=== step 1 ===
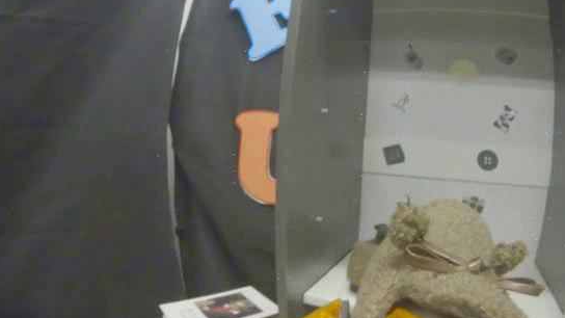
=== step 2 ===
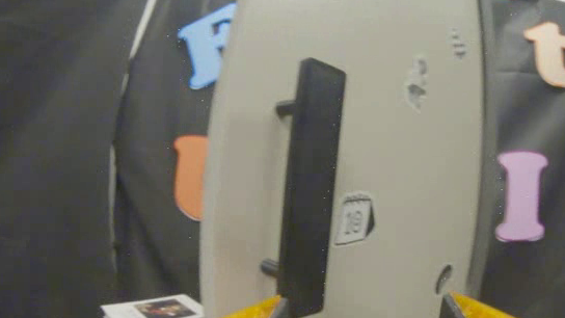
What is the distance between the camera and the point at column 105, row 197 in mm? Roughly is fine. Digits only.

1048

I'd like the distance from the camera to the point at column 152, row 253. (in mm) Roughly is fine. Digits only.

998

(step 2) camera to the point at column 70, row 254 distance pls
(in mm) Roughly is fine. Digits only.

911

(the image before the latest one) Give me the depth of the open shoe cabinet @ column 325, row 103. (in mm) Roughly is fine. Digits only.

470

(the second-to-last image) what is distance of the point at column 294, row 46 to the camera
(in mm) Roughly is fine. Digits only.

388

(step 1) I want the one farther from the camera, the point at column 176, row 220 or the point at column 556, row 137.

point at column 176, row 220

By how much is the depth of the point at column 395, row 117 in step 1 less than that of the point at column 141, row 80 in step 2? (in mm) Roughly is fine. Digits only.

476

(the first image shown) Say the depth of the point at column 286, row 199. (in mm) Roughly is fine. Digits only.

397

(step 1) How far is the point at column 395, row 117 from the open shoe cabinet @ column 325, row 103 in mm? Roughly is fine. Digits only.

192

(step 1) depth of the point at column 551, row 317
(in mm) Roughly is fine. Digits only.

274

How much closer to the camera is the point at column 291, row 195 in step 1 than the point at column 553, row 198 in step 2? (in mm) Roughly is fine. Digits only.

197

